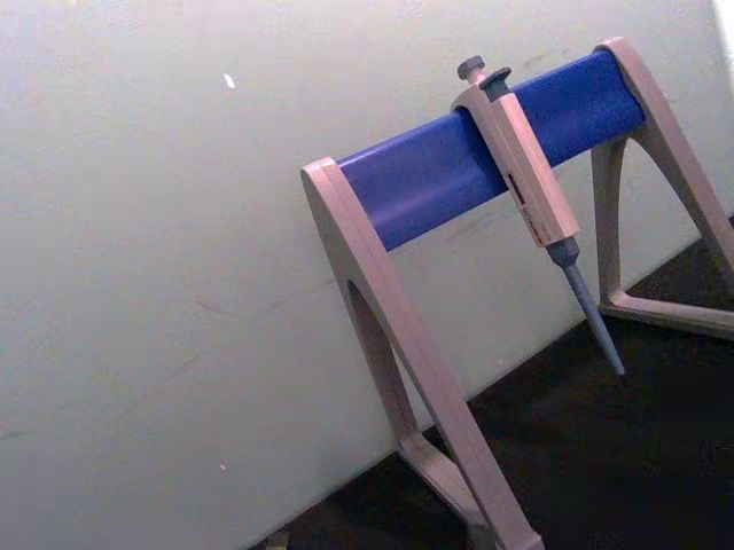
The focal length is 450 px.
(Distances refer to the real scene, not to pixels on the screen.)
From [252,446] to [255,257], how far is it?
18.0 centimetres

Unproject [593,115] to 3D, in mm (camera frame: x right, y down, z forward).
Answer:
(163, -111, 326)

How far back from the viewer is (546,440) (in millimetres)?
386

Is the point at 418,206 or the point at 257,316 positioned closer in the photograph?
the point at 418,206

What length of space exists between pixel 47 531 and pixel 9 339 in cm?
17.3

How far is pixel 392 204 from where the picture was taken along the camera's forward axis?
0.295m

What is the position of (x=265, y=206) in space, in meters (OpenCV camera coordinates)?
(-0.089, -0.053, 0.391)

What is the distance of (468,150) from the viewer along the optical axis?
30.2cm

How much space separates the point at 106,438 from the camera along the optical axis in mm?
384

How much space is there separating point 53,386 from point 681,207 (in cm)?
68.3

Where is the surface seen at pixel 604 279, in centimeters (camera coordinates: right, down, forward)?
(24.6, 1.1, 46.8)

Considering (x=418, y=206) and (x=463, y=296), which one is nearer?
(x=418, y=206)

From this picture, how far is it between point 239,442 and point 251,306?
0.131 metres

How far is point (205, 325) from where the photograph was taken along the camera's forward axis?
393 mm

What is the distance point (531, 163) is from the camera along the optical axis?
0.914 ft

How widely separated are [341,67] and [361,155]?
144 mm

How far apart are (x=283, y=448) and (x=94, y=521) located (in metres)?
0.171

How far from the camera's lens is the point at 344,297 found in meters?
0.344

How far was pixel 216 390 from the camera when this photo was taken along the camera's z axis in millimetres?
405

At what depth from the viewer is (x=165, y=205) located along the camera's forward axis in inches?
14.32
